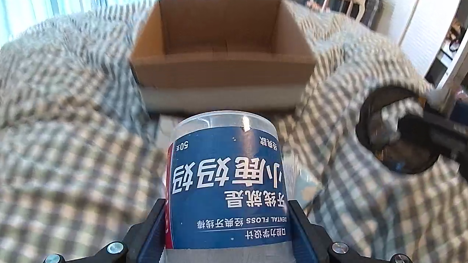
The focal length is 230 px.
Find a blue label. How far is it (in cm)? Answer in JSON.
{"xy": [226, 192], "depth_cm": 8.5}
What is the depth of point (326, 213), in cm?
19.9
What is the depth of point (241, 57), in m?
0.231
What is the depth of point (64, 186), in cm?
14.2
